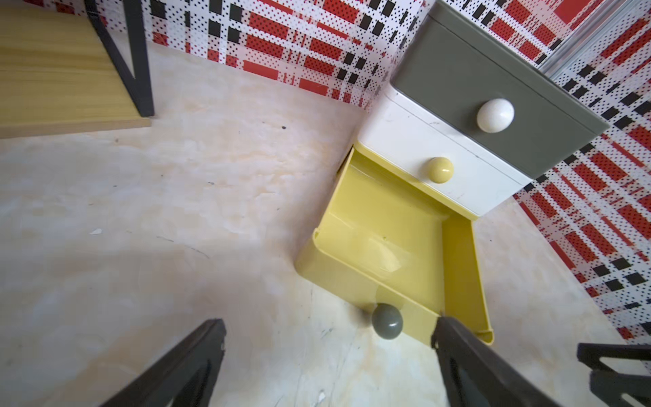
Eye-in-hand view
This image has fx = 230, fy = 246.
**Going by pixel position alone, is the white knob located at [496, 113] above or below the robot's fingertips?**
above

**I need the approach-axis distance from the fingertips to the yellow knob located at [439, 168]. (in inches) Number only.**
7.2

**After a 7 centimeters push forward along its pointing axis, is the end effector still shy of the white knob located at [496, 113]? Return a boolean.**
true

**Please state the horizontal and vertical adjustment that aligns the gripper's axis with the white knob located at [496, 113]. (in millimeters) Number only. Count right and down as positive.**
+153, -60

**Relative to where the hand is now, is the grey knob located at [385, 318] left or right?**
right

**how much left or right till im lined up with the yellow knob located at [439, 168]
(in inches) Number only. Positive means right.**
+4.9

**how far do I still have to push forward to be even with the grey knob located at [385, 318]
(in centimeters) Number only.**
7.8

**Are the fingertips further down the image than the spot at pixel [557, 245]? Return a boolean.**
true

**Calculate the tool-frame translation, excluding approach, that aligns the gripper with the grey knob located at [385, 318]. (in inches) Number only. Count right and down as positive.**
+2.0, +3.8

